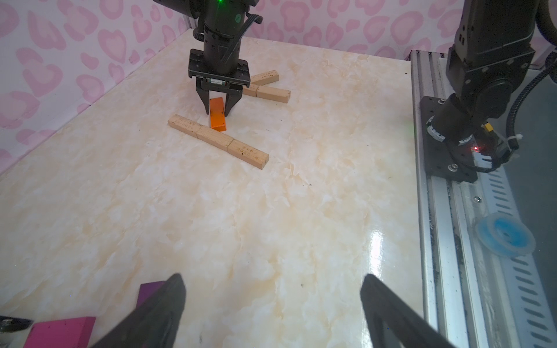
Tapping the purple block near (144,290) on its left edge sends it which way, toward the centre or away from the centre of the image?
Toward the centre
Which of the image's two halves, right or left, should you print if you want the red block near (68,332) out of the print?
Right
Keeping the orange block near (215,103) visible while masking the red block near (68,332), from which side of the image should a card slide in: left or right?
Left
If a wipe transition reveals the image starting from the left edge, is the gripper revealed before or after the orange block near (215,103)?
After
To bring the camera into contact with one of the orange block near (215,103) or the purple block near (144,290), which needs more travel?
The orange block
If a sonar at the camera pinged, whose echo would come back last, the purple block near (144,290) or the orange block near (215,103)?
The orange block
